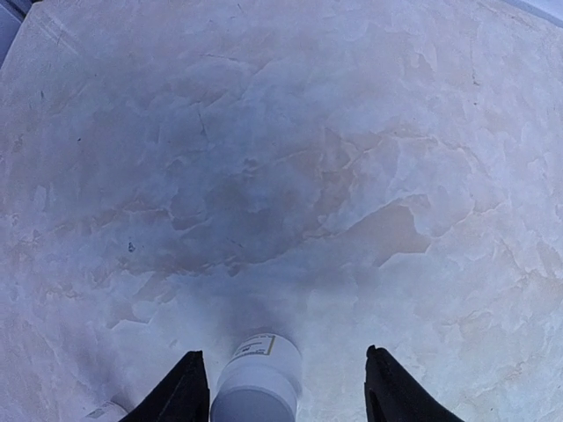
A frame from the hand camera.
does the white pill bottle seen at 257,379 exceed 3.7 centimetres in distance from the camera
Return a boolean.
true
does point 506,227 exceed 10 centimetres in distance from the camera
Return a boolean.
true
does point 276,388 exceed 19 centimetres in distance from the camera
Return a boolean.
false
